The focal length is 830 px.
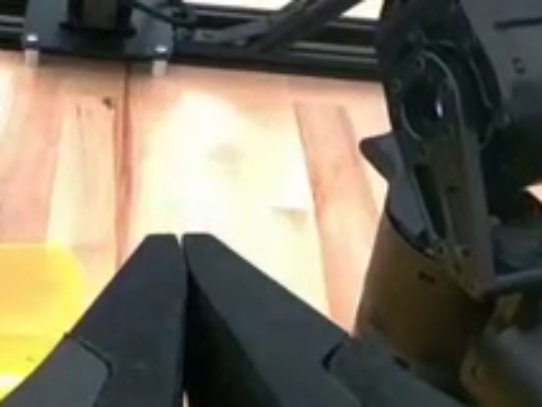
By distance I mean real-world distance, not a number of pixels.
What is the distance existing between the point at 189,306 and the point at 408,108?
19.5cm

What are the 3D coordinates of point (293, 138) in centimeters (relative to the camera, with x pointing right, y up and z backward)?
(1.5, 5.2, -66.0)

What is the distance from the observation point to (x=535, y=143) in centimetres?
25.8

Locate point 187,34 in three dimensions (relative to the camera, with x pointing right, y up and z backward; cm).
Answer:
(-7.3, 14.6, -70.0)

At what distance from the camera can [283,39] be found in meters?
0.707

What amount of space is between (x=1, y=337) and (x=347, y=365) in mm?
432

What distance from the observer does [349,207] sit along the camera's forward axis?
0.616 m

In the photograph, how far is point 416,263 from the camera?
0.301 meters

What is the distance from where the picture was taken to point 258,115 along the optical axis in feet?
2.208

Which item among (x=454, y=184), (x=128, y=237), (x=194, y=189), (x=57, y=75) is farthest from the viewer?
(x=57, y=75)

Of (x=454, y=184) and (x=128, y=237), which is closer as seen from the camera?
(x=454, y=184)

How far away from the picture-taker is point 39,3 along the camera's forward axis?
0.688m

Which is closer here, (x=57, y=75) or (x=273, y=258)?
(x=273, y=258)

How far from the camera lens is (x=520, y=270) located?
0.262 m

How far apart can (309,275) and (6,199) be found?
8.27 inches

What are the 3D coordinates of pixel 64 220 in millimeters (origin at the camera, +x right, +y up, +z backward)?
(-140, -12, -546)

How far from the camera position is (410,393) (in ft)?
0.229

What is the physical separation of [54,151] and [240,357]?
54.0 cm

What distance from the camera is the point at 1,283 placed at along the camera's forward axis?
1.459 ft

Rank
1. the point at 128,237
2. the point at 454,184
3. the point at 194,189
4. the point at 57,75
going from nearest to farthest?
the point at 454,184 < the point at 128,237 < the point at 194,189 < the point at 57,75

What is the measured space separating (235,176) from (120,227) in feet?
0.337

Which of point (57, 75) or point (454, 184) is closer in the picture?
point (454, 184)

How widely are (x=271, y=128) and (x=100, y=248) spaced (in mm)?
193
